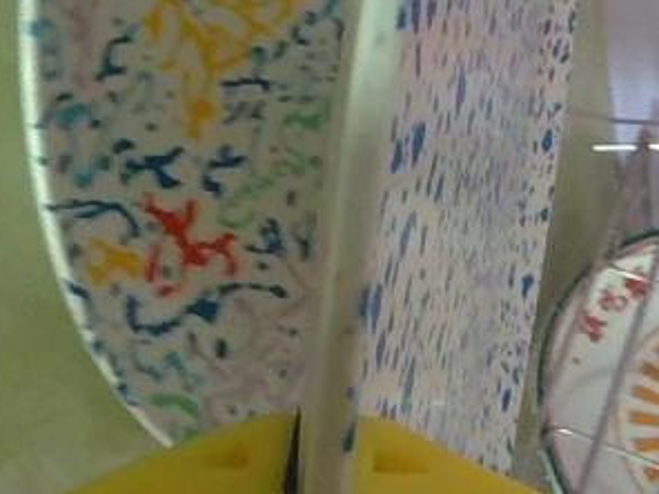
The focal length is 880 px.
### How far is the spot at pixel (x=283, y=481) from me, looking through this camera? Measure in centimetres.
approx. 7.8cm

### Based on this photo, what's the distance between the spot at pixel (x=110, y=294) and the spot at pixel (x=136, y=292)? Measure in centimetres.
approx. 1.0cm

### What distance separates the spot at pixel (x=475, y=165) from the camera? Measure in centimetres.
approx. 13.1cm

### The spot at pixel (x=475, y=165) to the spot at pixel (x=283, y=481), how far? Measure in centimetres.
approx. 6.8cm

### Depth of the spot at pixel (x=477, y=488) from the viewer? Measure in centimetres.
approx. 7.6cm

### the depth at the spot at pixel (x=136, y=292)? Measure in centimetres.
approx. 17.4cm

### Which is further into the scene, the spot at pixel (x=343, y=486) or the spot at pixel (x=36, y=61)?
the spot at pixel (x=36, y=61)

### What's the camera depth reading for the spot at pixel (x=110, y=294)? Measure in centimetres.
approx. 16.5cm

